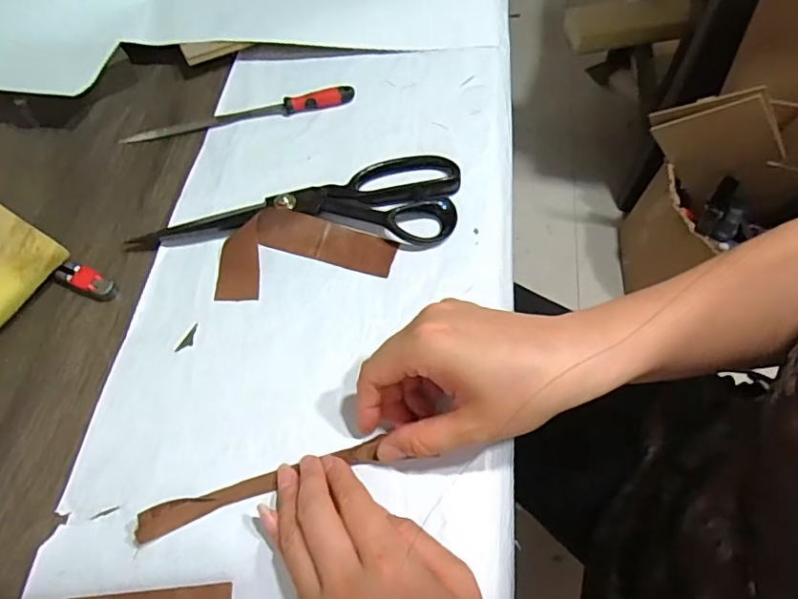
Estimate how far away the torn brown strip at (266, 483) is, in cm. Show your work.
Edge pixels: (135, 530), (380, 442)
True size parallel to the image plane ≈ 15.0 cm
Size in pixels = √((380 − 135)² + (530 − 442)²) = 260 px
Focal length ≈ 550 px
Distance from the camera = focal length × true size / size in pixels = 550 × 15.0 / 260 = 31.7 cm
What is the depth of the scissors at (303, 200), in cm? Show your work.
Edge pixels: (130, 239), (447, 237)
True size parallel to the image plane ≈ 24.1 cm
Size in pixels = √((447 − 130)² + (239 − 237)²) = 317 px
Distance from the camera = focal length × true size / size in pixels = 550 × 24.1 / 317 = 41.8 cm
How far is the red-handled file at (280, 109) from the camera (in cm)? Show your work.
Edge pixels: (120, 140), (354, 93)
True size parallel to the image plane ≈ 20.1 cm
Size in pixels = √((354 − 120)² + (140 − 93)²) = 239 px
Distance from the camera = focal length × true size / size in pixels = 550 × 20.1 / 239 = 46.3 cm
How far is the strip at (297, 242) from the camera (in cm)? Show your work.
Edge pixels: (217, 276), (398, 247)
True size parallel to the image plane ≈ 13.2 cm
Size in pixels = √((398 − 217)² + (276 − 247)²) = 183 px
Distance from the camera = focal length × true size / size in pixels = 550 × 13.2 / 183 = 39.7 cm
